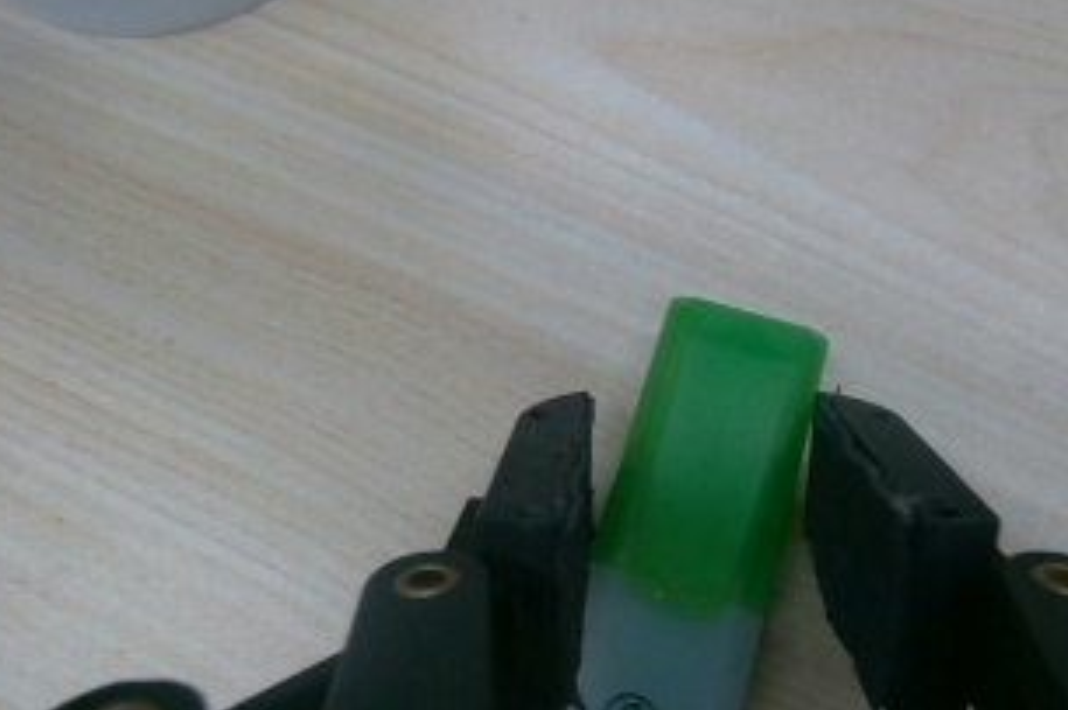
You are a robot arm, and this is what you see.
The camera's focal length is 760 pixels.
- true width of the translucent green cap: 2.1 centimeters
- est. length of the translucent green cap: 3.7 centimeters
